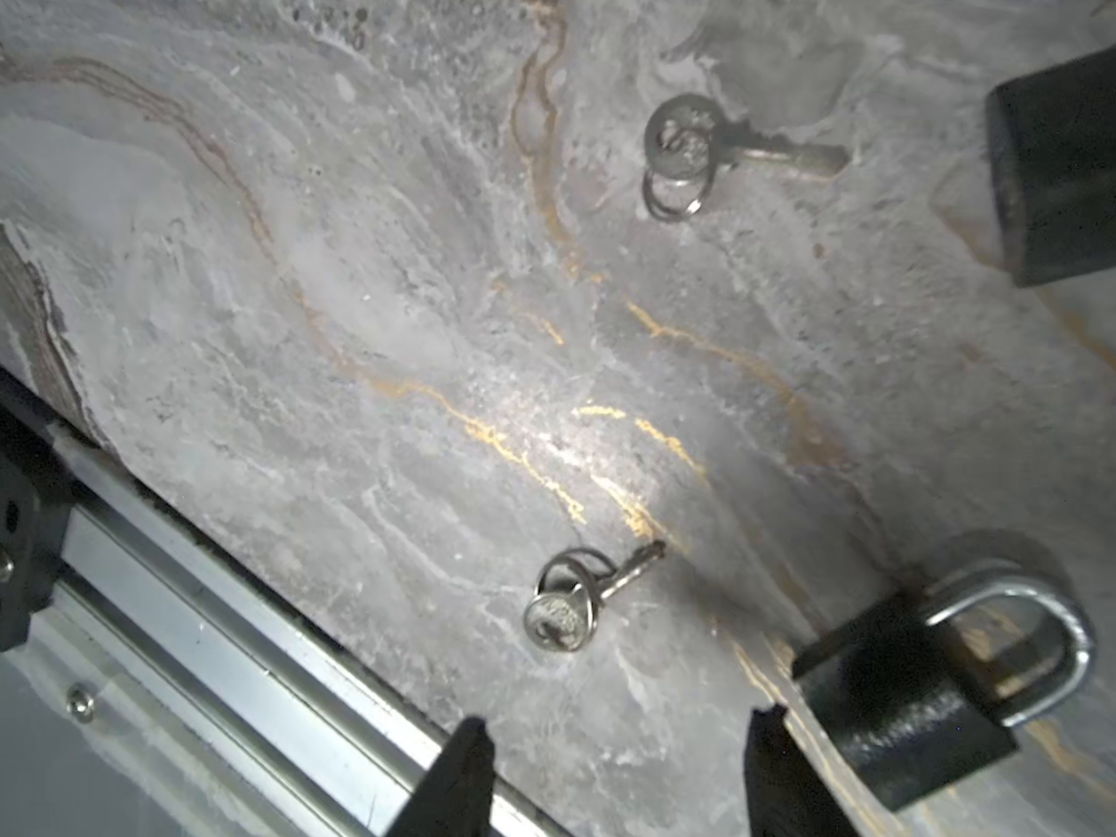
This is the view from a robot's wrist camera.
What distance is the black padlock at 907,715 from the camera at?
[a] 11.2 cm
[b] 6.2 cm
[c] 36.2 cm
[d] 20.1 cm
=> a
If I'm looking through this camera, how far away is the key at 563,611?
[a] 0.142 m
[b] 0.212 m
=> a
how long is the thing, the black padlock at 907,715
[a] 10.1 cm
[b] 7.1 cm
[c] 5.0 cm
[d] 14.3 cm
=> c
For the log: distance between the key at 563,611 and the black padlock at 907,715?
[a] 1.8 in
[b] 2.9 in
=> b
